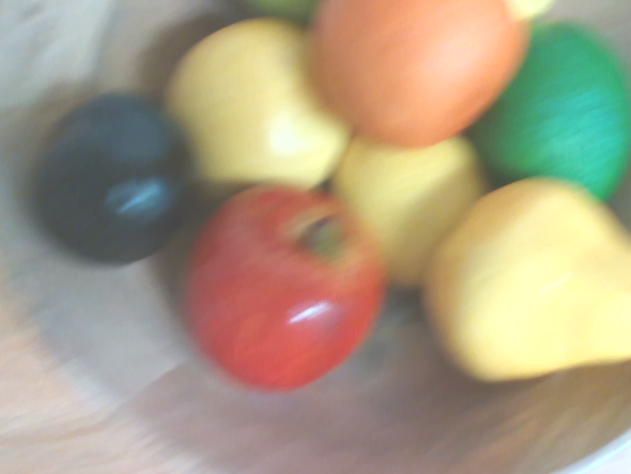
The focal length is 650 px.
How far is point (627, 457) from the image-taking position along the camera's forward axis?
0.34 m

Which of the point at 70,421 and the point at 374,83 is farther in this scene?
the point at 70,421

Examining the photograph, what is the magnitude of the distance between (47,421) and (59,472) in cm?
2.7

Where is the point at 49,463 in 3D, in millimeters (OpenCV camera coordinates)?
(-138, 118, 342)

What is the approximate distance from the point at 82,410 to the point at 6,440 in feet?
0.14

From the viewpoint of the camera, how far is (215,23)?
30.5 centimetres

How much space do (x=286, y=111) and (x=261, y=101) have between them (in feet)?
0.03

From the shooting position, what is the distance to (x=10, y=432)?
344 mm

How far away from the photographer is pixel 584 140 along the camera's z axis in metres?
0.25

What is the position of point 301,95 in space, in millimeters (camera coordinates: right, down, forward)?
(-6, -56, 256)

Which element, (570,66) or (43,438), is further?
(43,438)

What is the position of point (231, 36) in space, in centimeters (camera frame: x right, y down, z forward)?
(-3.3, -8.0, 26.1)

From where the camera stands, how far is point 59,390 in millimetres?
346

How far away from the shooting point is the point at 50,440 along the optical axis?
0.34m

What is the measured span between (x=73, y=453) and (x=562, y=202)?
0.892ft

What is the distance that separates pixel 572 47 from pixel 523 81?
0.081 feet

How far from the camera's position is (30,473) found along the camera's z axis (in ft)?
1.12

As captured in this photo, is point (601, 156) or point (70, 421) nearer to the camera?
point (601, 156)

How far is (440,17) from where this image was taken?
0.719 ft

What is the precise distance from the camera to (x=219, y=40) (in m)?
0.26

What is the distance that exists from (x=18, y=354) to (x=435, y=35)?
0.882 ft
